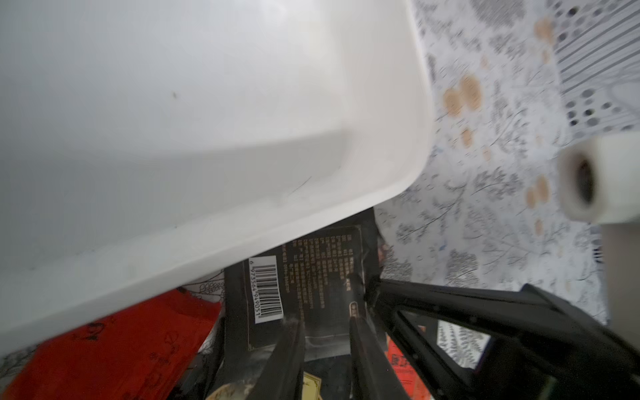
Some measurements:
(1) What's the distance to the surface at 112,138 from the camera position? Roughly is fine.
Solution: Around 102 mm.
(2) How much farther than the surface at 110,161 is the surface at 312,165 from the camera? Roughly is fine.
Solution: Around 45 mm, I think.
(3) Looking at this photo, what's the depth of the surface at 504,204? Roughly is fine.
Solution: Close to 257 mm.
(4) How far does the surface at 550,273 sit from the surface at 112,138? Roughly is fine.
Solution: Roughly 456 mm.
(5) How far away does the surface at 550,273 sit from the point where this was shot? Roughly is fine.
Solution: 296 mm, roughly.
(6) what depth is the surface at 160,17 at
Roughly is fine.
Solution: The camera is 113 mm from the surface at 160,17.
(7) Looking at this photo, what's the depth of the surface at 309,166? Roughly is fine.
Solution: I'd say 145 mm.
